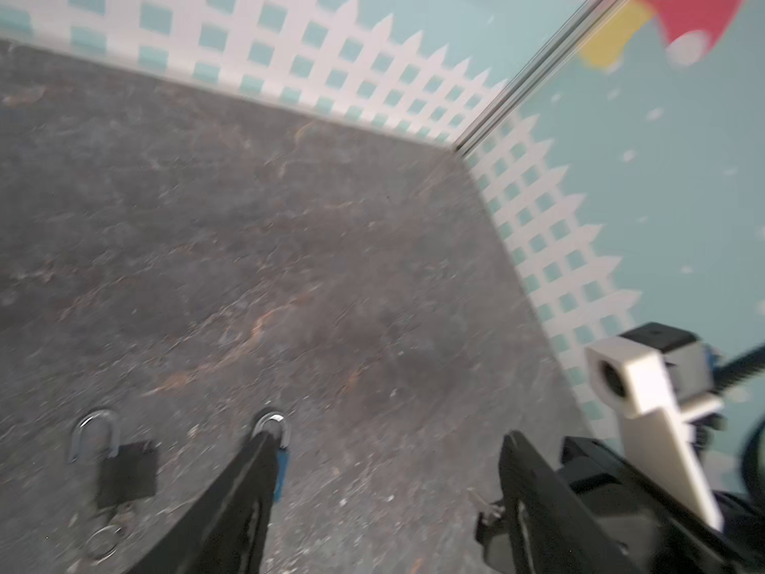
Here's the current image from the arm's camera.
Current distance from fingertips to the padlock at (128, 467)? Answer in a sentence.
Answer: The padlock at (128, 467) lies roughly 242 millimeters from the fingertips.
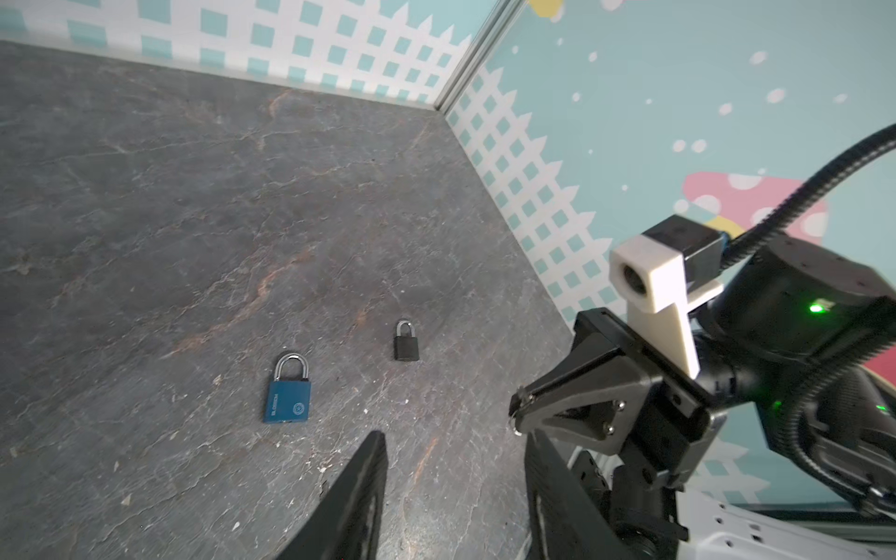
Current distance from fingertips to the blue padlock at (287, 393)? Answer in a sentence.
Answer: The blue padlock at (287, 393) lies roughly 271 millimeters from the fingertips.
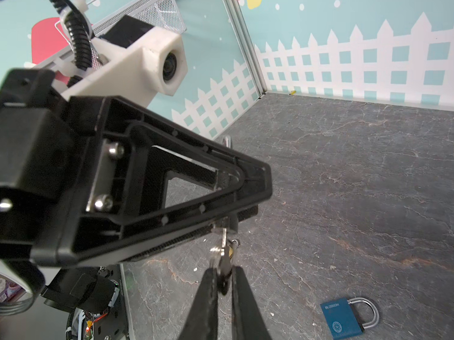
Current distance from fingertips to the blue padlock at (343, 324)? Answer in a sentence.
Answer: The blue padlock at (343, 324) lies roughly 254 millimeters from the fingertips.
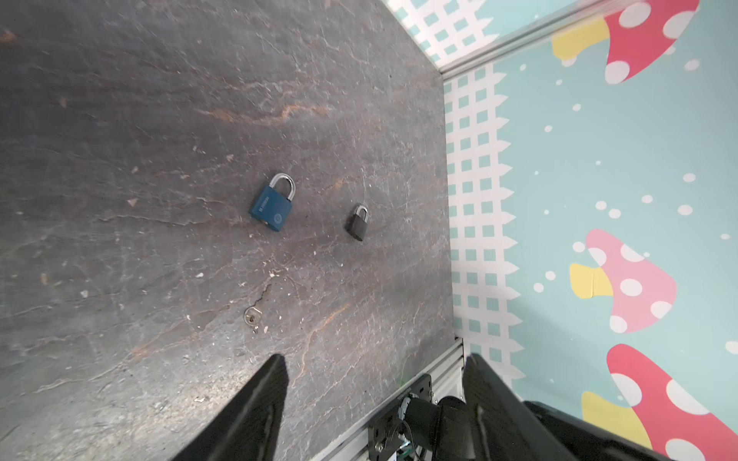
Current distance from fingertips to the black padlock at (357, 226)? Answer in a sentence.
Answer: The black padlock at (357, 226) lies roughly 310 millimeters from the fingertips.
